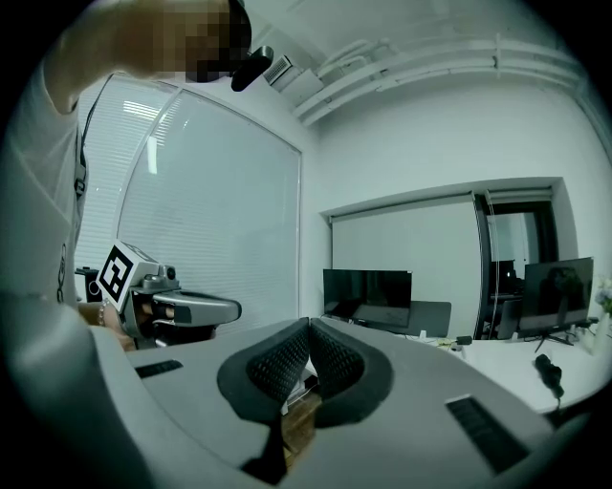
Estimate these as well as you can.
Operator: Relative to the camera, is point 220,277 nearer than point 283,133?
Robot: yes
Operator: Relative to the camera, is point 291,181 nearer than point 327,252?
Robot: yes
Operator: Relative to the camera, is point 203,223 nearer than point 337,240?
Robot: yes
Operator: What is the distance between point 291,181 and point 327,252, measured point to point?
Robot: about 0.81 meters
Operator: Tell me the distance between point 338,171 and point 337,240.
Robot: about 0.73 meters
